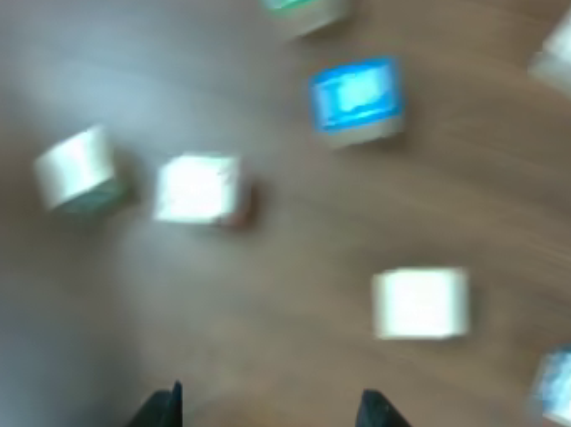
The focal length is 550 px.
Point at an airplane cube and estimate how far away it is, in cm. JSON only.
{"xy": [82, 186], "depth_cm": 28.0}
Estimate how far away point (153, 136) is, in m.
0.306
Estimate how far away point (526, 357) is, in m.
0.256
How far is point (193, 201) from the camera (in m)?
0.266
